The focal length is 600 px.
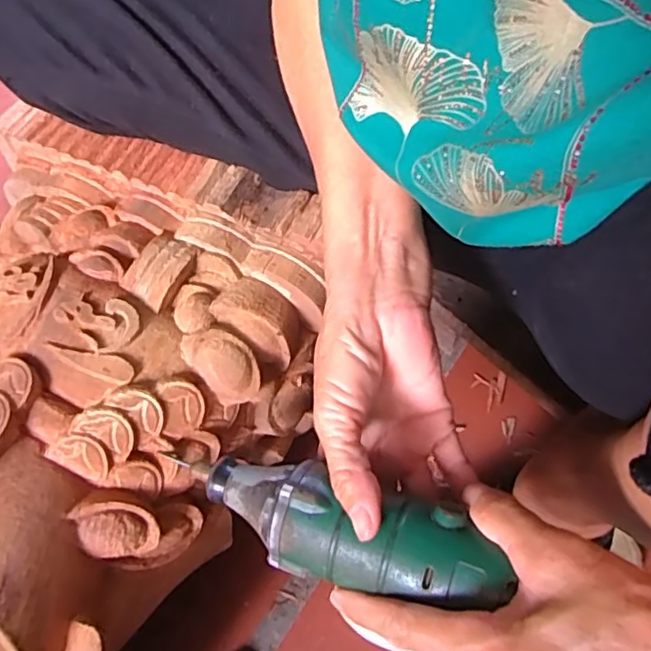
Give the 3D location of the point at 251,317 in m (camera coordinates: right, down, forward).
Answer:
(-0.045, -0.005, 0.363)

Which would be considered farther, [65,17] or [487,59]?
[65,17]

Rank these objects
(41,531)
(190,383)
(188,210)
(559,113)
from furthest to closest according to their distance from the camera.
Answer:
(188,210) > (190,383) > (41,531) > (559,113)

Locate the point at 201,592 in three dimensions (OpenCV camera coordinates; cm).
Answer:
(-9.3, 20.0, 45.2)

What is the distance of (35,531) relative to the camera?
31.2 cm

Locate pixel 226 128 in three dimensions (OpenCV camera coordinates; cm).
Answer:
(-6.1, -12.1, 37.1)

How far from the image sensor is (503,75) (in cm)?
22.4

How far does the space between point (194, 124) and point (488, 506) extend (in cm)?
27.4

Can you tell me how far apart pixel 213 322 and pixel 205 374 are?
0.110 feet

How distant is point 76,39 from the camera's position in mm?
342

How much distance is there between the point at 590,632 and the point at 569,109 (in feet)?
0.593

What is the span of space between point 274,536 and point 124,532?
3.81 inches

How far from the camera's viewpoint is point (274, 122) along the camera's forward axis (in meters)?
0.370

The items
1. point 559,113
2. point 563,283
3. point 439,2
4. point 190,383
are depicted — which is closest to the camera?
point 559,113

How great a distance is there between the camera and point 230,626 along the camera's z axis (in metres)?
0.443

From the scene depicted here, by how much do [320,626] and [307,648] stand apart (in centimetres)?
1.7

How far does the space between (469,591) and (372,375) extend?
0.105m

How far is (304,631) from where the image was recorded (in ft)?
1.437

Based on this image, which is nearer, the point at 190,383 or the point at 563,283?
the point at 563,283

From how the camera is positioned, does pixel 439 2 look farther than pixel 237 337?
No

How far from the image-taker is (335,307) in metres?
0.309

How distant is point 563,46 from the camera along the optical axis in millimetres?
197

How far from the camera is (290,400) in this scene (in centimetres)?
39.4
